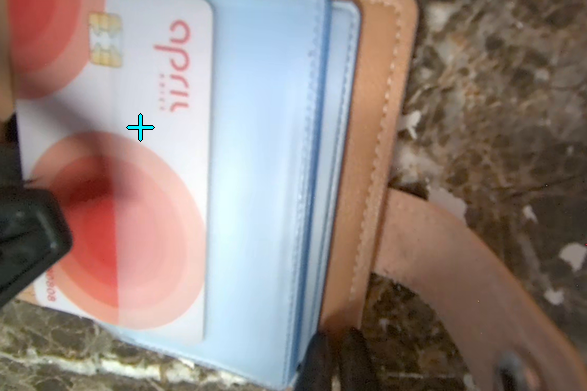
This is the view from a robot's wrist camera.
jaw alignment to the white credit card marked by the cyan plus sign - 4.6 cm left and 5.5 cm up
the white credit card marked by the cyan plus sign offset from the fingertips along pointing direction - 1.3 cm
